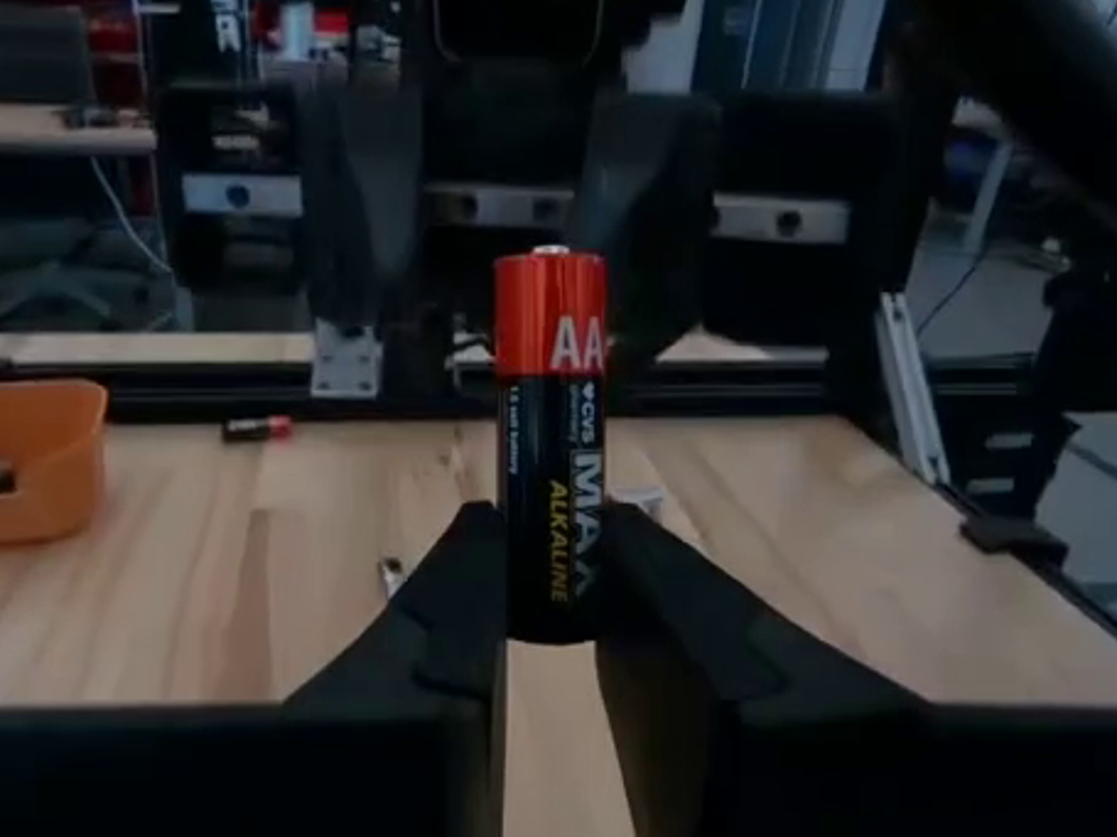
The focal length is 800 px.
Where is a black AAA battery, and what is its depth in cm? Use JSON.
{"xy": [541, 420], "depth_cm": 9.2}
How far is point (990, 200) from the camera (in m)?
4.371
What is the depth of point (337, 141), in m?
0.182
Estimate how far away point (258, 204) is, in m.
0.211
